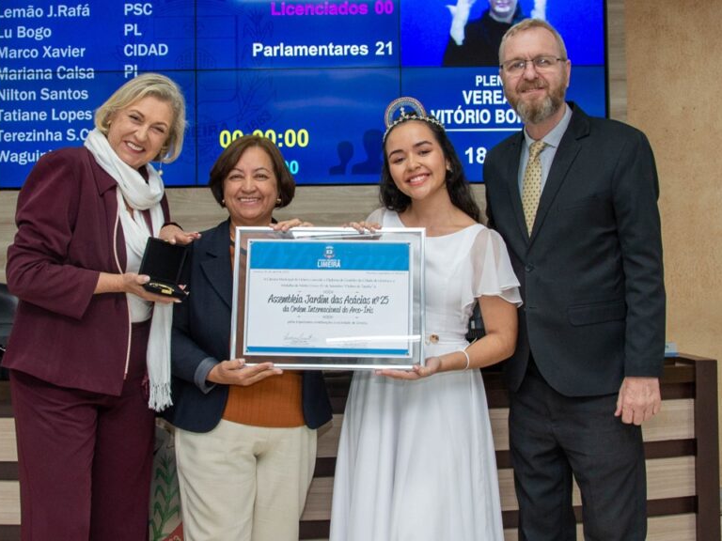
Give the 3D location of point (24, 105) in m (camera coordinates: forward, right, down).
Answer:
(4.31, -1.93, -0.95)

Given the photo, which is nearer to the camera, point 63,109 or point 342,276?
point 342,276

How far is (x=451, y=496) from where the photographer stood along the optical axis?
1892 millimetres

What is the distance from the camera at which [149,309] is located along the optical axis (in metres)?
2.08

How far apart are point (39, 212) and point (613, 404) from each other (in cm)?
157

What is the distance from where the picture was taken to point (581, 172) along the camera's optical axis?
2.04 metres

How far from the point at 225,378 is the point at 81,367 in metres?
0.38

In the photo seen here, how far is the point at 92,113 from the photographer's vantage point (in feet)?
14.2

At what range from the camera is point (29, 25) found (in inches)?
169

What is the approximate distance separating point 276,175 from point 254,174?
8 centimetres

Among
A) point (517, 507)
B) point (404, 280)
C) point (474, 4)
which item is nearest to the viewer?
point (404, 280)

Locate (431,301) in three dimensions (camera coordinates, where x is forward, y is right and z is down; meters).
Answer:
(1.98, 0.19, 0.08)

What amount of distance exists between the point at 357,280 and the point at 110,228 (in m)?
0.67

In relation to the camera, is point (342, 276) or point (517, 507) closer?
point (342, 276)

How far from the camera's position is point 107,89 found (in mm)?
4301

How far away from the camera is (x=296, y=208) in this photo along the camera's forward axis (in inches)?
175

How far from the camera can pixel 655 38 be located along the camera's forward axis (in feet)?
15.0

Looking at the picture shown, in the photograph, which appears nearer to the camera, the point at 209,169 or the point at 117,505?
the point at 117,505

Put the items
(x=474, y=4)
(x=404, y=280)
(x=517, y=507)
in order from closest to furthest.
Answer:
(x=404, y=280) < (x=517, y=507) < (x=474, y=4)

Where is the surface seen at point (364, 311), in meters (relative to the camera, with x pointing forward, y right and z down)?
(1.88, 0.01, 0.10)

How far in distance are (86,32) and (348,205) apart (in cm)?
179

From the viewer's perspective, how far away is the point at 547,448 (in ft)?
6.85

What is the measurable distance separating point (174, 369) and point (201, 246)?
0.34 meters
